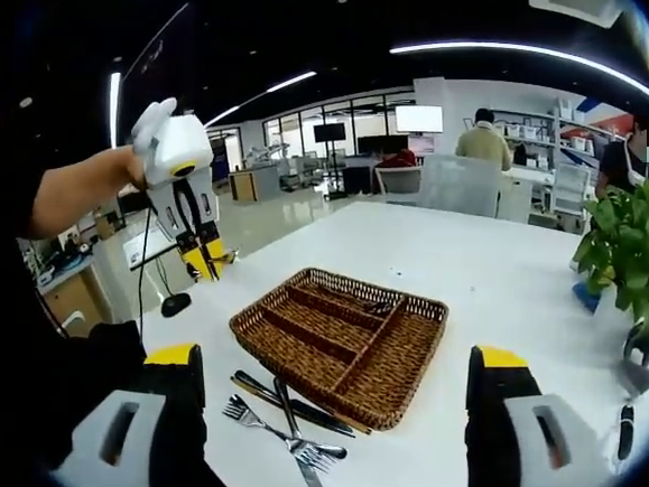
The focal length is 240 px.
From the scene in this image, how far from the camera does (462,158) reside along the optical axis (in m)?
1.017

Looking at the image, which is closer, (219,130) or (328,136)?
(328,136)

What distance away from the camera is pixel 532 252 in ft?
1.841

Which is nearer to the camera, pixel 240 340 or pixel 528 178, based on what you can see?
pixel 240 340

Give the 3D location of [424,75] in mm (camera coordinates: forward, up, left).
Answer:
(4111, 3929, -2277)

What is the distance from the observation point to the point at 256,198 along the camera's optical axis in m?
5.197

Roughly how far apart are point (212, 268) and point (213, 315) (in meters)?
0.345

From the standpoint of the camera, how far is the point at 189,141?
0.180m

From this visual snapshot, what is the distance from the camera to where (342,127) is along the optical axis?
4.242 meters

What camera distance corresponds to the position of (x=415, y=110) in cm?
257.0

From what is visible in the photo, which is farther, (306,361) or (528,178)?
(528,178)

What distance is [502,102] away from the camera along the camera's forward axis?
3.192 metres

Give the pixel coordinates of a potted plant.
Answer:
(633, 241)

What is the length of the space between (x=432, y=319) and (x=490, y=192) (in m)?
0.861

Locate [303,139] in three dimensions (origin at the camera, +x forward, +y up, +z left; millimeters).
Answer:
(6238, 2955, 620)

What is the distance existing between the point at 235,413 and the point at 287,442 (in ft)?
0.329

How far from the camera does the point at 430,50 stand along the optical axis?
9.662ft

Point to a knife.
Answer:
(315, 484)

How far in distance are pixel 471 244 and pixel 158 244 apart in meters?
1.038

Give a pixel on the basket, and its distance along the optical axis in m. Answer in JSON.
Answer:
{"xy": [286, 344], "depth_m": 0.422}
